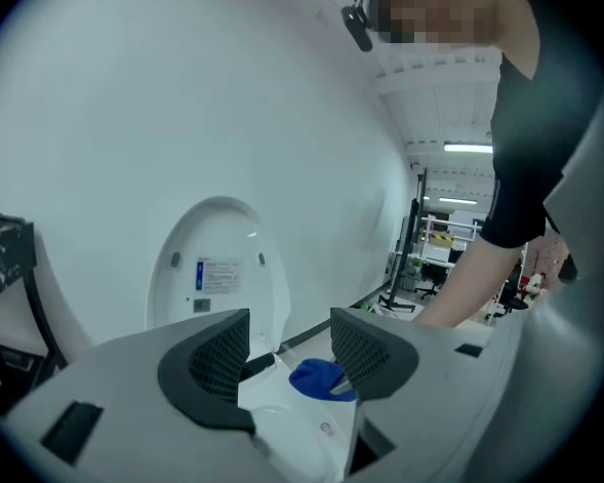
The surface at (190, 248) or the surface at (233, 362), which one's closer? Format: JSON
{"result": "surface at (233, 362)"}
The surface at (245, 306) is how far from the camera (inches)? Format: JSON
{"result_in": 19.4}
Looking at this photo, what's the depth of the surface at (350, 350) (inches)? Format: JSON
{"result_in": 3.7}
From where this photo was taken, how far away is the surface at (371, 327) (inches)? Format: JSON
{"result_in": 3.1}
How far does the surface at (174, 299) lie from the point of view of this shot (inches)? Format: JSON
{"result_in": 12.8}
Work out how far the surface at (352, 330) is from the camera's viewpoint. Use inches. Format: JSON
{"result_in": 3.6}
